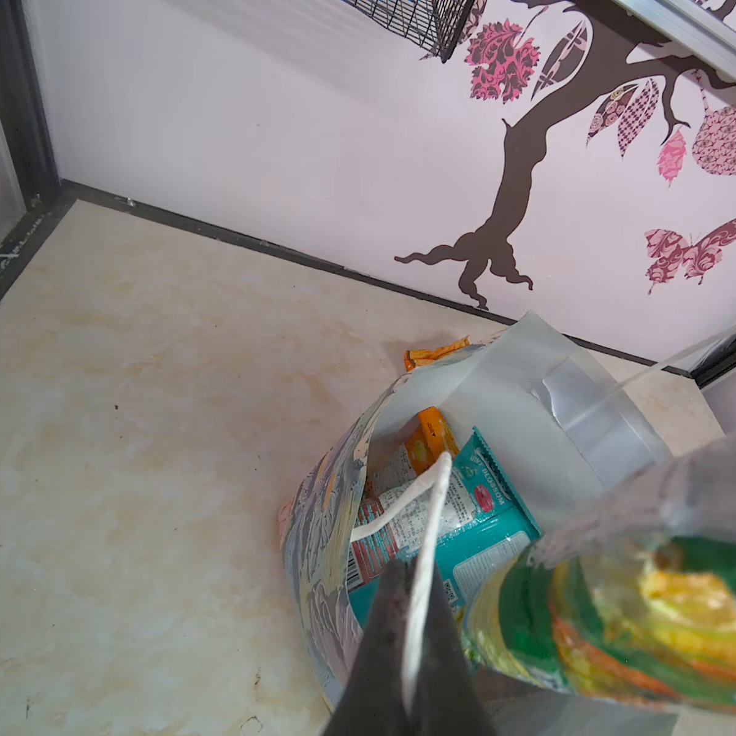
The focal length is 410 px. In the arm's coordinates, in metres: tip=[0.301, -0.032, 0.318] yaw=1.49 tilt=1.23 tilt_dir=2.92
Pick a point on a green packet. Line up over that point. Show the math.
Green packet: pixel (486, 525)
Where the gripper would land: (250, 703)
Gap right in the image ≈ 0.121 m
Gap up in the image ≈ 0.081 m
Image right, in the arm's axes = (cos(yaw), sin(yaw)) = (cos(1.49), sin(1.49)) = (0.081, 0.997)
Image up, in the arm's axes = (-sin(yaw), cos(yaw)) = (-0.997, 0.081)
Move = gap right × image right + gap up × image up = 0.121 × (0.081, 0.997) + 0.081 × (-0.997, 0.081) = (-0.071, 0.127) m
Goal = tip + move = (0.301, -0.032) + (-0.071, 0.127) = (0.230, 0.095) m
Length of the move = √((-0.071)² + 0.127²) = 0.145 m
Lined up before moving (within 0.02 m)? 0.145 ≥ 0.02, so no
